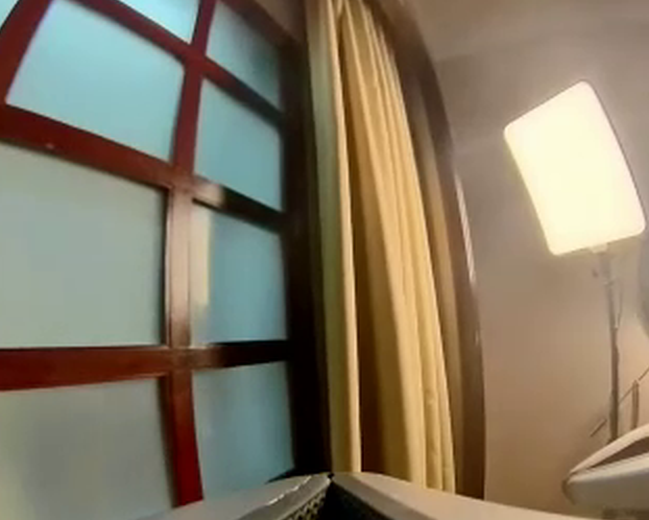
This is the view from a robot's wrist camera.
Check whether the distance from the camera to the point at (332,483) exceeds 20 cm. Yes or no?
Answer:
no
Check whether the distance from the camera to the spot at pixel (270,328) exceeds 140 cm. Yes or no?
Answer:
no
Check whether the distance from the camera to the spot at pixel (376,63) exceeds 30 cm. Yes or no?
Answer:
yes
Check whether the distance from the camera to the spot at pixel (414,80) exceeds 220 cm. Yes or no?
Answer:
no
